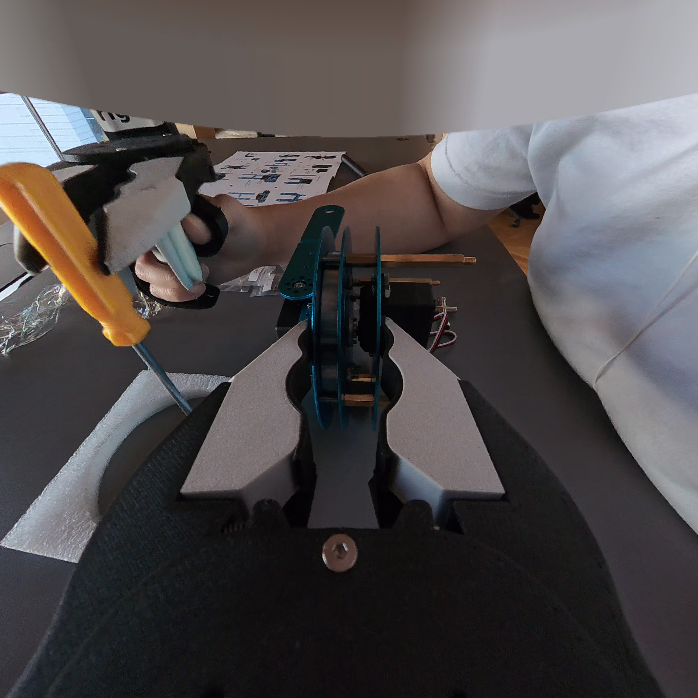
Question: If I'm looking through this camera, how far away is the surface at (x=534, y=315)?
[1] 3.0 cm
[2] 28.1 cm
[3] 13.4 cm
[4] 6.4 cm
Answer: 2

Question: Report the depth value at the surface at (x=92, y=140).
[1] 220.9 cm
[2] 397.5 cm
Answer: 2

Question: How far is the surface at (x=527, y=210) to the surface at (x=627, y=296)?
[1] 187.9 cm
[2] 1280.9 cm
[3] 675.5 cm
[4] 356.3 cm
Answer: 4

